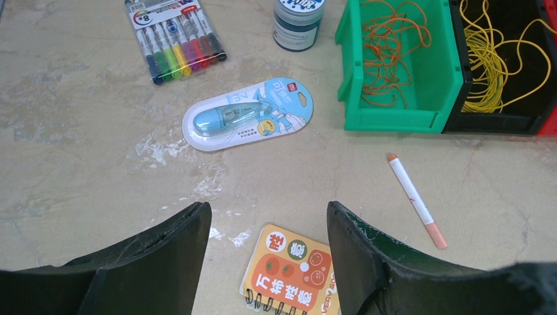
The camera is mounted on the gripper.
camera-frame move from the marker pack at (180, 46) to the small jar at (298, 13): 15.3 cm right, 2.2 cm up and 4.2 cm back
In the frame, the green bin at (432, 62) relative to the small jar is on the right.
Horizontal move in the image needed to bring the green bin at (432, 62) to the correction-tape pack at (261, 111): left.
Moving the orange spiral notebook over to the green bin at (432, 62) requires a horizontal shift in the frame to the right.
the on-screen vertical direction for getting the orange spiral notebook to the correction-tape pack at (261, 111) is up
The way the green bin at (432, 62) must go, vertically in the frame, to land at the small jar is up.
